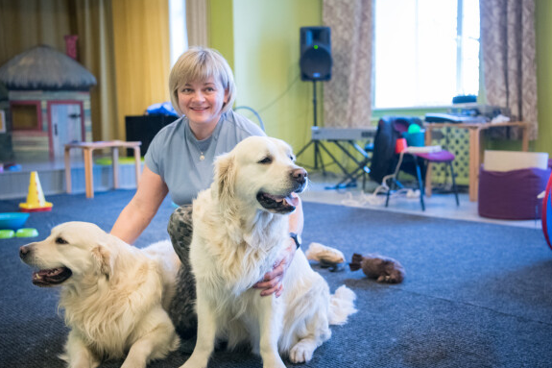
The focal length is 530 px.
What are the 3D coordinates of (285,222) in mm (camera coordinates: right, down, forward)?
(28, 113, 1543)

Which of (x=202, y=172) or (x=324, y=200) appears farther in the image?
(x=324, y=200)

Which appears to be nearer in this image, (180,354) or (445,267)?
(180,354)

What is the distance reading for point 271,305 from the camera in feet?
5.02

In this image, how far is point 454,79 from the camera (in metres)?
5.81

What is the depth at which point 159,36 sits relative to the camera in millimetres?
7773

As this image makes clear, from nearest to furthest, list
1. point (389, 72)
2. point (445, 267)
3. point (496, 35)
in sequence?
point (445, 267)
point (496, 35)
point (389, 72)

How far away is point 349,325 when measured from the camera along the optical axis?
1.94 metres

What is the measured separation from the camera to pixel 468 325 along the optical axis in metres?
1.92

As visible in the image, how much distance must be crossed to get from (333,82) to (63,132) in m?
3.86

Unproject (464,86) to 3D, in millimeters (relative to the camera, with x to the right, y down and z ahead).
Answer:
(2055, -1059, 5727)

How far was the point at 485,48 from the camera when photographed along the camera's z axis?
5173mm

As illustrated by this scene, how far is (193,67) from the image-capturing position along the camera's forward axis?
182cm

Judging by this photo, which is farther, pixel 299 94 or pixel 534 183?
pixel 299 94

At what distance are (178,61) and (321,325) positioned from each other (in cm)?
103

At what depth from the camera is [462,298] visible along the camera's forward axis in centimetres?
222

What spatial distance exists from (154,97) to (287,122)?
2.16 meters

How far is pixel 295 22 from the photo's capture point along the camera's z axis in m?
7.01

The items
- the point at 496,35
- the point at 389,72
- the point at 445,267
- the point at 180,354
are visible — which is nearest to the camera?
the point at 180,354

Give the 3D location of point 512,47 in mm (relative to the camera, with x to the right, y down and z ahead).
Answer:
(2238, -1292, 4964)

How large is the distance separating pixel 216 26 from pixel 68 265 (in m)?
5.67

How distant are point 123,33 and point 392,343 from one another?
7612mm

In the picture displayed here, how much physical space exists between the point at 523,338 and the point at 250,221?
1062 mm
